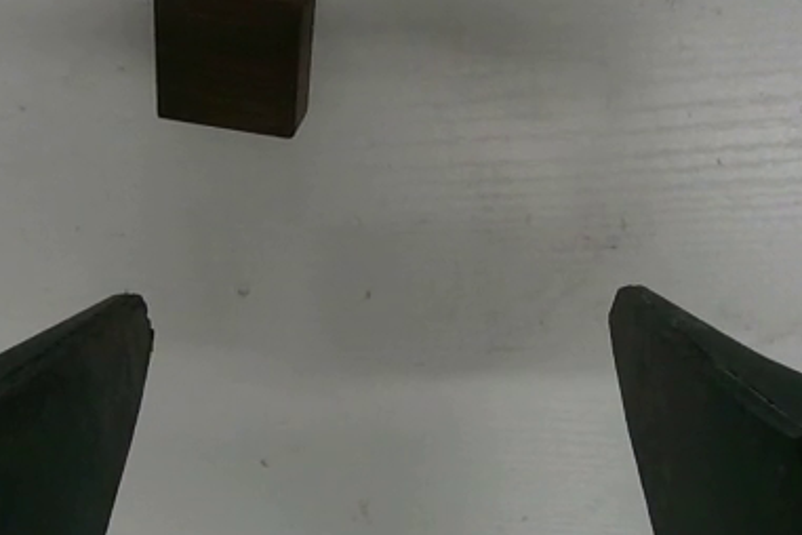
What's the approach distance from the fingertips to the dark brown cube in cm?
~4.9 centimeters

